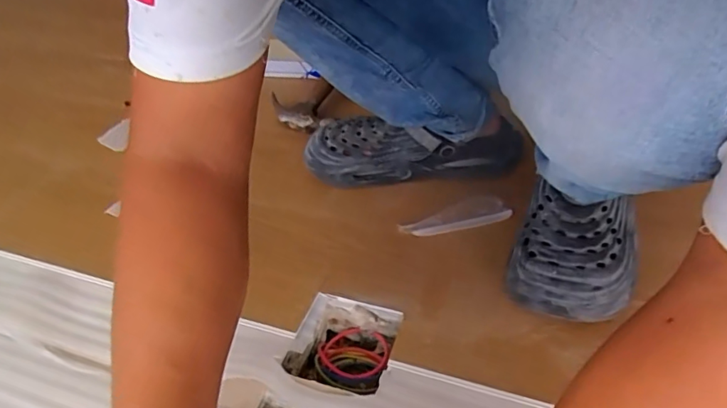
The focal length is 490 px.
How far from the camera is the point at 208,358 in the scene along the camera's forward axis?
0.315m

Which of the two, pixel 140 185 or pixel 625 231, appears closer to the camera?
pixel 140 185

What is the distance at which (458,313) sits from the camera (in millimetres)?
521

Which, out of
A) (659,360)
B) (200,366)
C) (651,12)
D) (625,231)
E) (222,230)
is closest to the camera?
(651,12)

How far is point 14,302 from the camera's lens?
537mm

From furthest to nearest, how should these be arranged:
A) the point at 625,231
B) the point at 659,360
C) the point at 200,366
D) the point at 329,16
the point at 625,231 → the point at 329,16 → the point at 200,366 → the point at 659,360

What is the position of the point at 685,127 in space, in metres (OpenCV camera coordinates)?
(0.133, -0.032, 0.203)

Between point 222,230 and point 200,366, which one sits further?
point 222,230

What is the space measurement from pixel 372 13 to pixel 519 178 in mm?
326

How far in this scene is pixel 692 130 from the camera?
0.204m

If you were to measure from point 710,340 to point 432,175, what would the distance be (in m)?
0.466

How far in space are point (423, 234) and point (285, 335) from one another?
211 millimetres

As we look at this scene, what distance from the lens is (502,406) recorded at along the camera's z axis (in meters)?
0.411

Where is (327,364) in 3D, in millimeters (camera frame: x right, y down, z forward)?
(-38, 170, 522)

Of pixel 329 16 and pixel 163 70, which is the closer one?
pixel 163 70

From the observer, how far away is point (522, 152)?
0.692 metres

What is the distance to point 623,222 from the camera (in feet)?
1.717

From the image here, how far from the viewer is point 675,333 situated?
22.6cm

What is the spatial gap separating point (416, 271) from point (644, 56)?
1.325ft

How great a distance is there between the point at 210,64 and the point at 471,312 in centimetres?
36.5

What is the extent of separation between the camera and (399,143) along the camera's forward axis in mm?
641

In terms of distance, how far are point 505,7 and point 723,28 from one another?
0.313ft

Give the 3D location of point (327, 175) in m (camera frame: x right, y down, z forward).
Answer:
(-0.049, -0.039, 0.667)
